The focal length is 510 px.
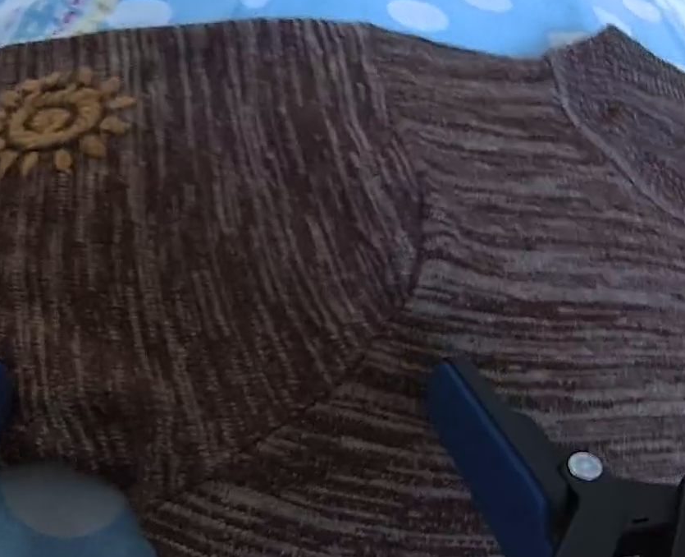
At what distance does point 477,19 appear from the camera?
8.80 inches

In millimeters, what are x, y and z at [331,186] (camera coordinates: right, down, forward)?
(-3, -26, 143)

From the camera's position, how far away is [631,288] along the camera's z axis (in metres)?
0.143

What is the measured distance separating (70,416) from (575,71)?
0.221 m

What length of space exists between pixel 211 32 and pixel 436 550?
0.619ft

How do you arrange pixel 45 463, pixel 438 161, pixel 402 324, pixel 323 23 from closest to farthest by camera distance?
pixel 45 463 < pixel 402 324 < pixel 438 161 < pixel 323 23

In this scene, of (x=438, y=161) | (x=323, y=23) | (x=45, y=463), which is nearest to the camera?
(x=45, y=463)

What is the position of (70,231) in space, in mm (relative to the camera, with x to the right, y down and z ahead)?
(-72, -12, 120)

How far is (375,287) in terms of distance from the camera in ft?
0.423

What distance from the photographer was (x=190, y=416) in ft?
0.334

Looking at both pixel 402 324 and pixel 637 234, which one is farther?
pixel 637 234

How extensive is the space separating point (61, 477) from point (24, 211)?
7.5 cm

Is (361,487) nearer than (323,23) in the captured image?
Yes

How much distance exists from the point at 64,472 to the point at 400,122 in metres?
0.141

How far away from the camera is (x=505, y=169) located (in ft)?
0.519

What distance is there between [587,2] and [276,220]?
0.262m

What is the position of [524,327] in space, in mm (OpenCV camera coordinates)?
(50, 14, 130)

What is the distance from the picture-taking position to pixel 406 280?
0.426ft

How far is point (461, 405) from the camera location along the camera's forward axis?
10.1cm

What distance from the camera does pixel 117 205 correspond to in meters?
0.128

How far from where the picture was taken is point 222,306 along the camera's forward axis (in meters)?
0.120

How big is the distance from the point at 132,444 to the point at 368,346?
5.8cm

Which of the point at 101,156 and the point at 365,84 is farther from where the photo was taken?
the point at 365,84
